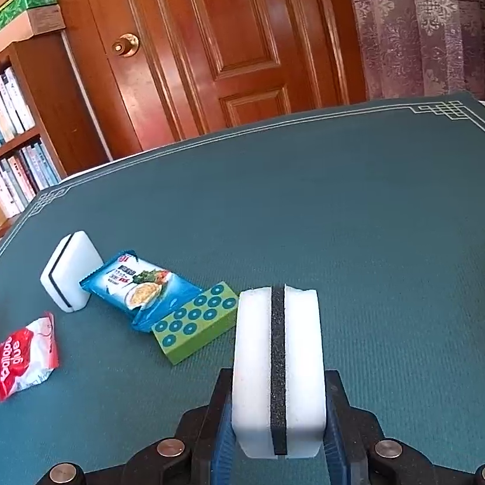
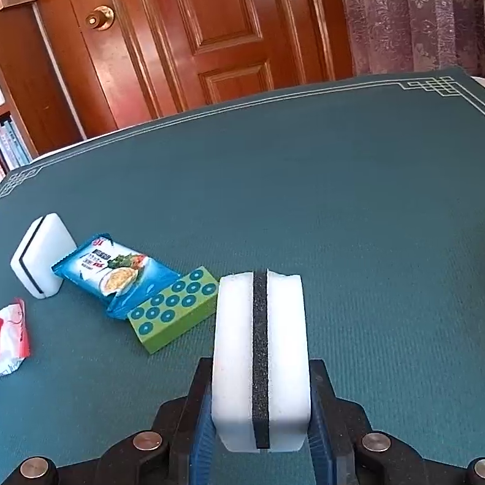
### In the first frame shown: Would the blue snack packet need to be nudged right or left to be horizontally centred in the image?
right

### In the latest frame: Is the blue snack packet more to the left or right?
left

